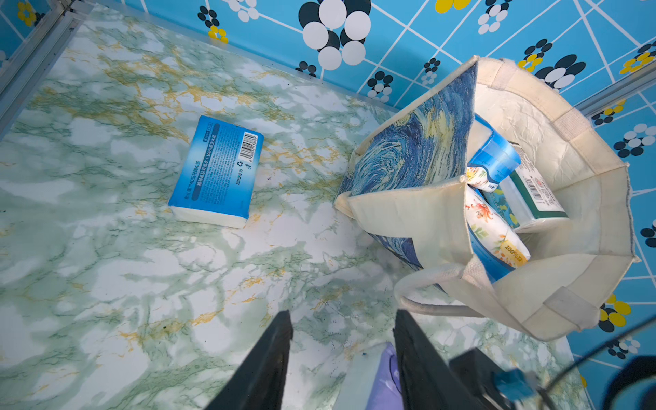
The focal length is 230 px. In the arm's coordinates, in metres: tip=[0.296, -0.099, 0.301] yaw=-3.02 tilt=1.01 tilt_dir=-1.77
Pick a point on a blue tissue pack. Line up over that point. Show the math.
Blue tissue pack: at (213, 192)
Spot straight below the gripper: (251, 318)
Error right in the picture ≈ -0.078 m
Error up in the picture ≈ 0.139 m
Picture right, in the arm's axes = (cos(yaw), sin(yaw)) = (cos(-3.02), sin(-3.02)) = (-0.993, -0.121)
Picture up, in the arm's axes = (-sin(yaw), cos(yaw)) = (0.121, -0.993)
Move = error right * picture right + error up * picture up = -0.078 * (-0.993, -0.121) + 0.139 * (0.121, -0.993) = (0.094, -0.129) m
Target = tip + move = (0.296, -0.099) + (0.094, -0.129) = (0.390, -0.228) m
Length of the move = sqrt(0.094^2 + (-0.129)^2) = 0.160 m
Lined up before moving (within 0.02 m)? 0.160 >= 0.02, so no
